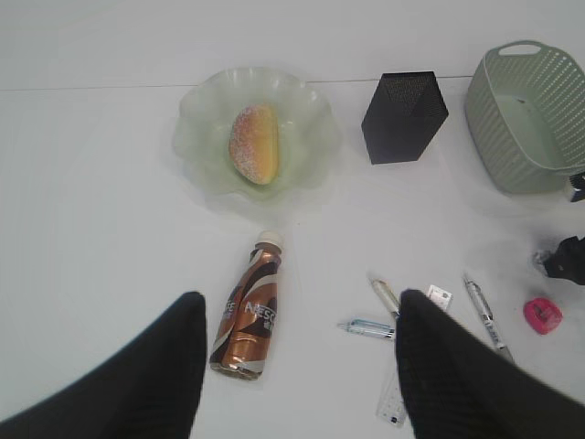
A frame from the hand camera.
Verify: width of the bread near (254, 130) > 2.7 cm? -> yes
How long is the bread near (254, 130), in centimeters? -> 10.4
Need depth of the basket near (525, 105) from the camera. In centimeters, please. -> 72.5
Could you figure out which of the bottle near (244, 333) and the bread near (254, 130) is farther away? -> bread
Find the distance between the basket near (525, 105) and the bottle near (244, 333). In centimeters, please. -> 57.4
